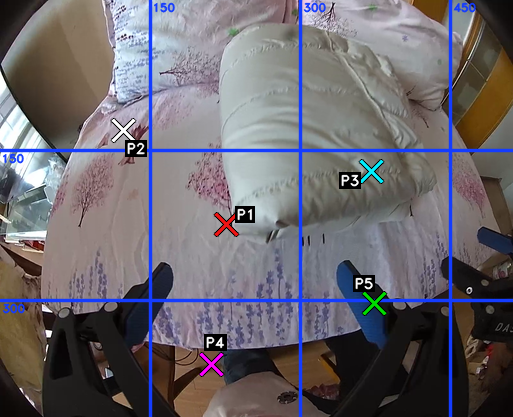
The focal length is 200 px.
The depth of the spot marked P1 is 23.5cm.
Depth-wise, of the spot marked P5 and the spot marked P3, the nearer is the spot marked P5.
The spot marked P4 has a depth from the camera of 68.7cm.
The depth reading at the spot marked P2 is 30.5cm.
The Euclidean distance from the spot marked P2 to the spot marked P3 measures 41.8cm.
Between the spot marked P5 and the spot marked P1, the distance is 19.2cm.
